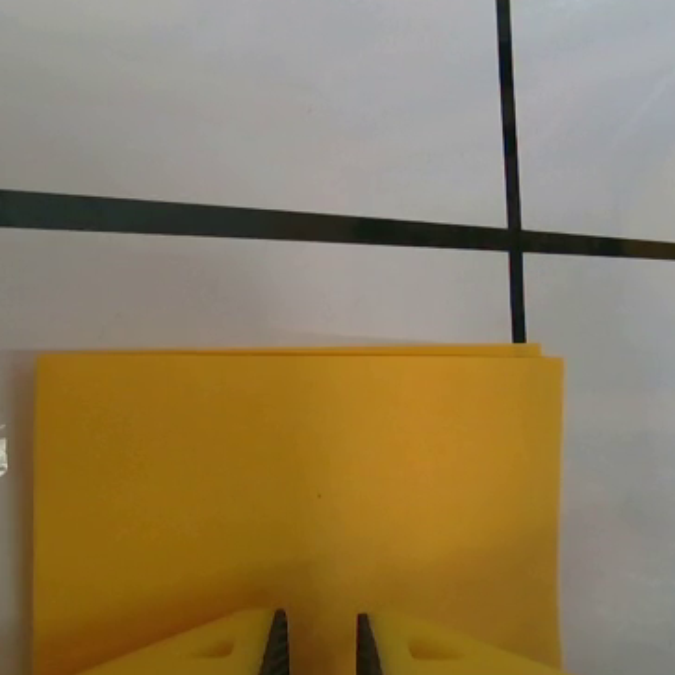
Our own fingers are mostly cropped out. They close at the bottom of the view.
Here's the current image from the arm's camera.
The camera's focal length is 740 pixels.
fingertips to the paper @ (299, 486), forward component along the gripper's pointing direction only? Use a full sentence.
Projected onto the approach axis, the distance from the fingertips to the paper @ (299, 486) comes to 12 millimeters.
